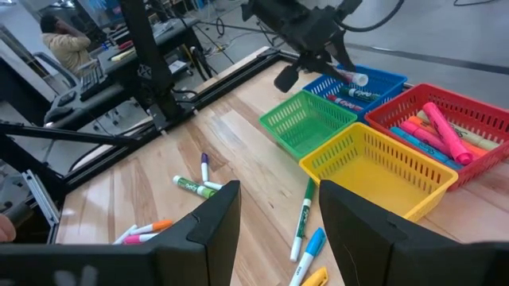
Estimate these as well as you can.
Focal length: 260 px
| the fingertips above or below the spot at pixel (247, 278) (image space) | above |
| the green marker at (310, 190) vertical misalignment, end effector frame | 144 mm down |
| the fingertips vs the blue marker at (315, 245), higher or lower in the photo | higher |
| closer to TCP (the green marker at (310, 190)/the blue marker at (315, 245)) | blue marker |
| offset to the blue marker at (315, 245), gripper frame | 64 mm right, 175 mm down and 159 mm forward |
